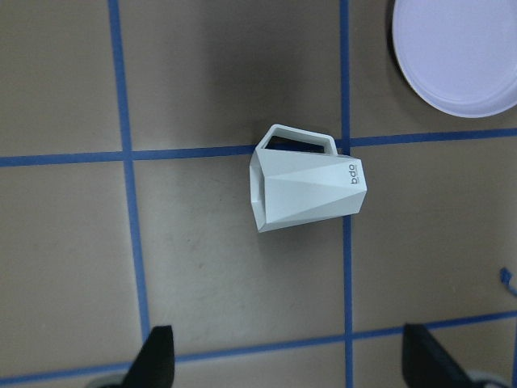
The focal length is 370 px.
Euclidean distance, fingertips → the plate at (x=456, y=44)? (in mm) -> 402
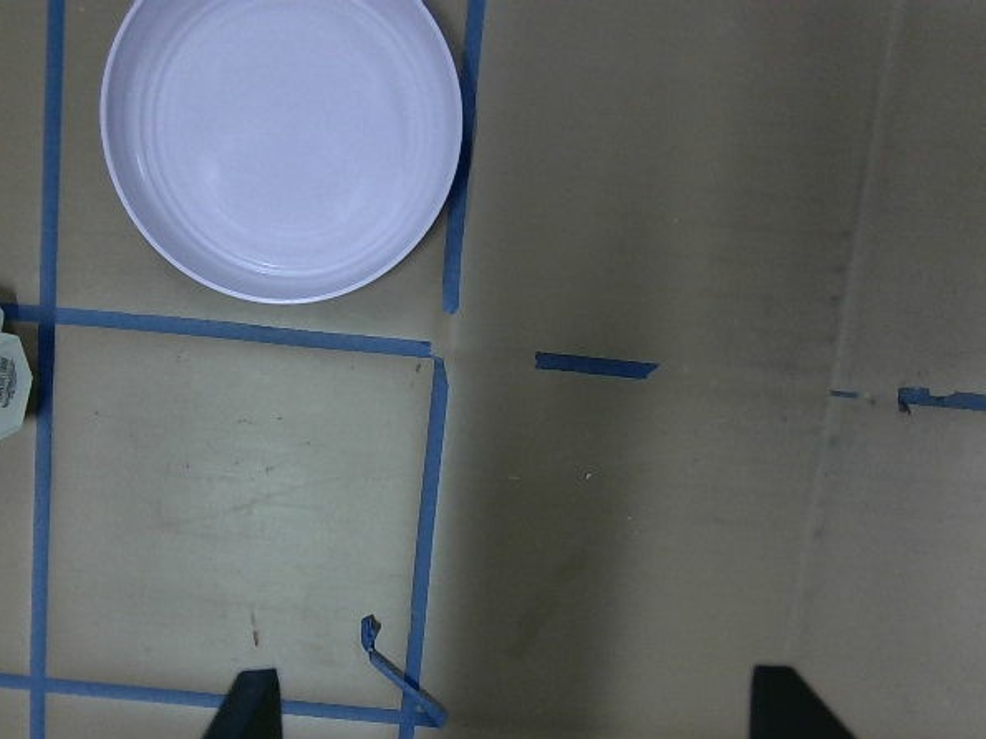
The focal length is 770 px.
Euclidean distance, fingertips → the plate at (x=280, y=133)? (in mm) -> 369
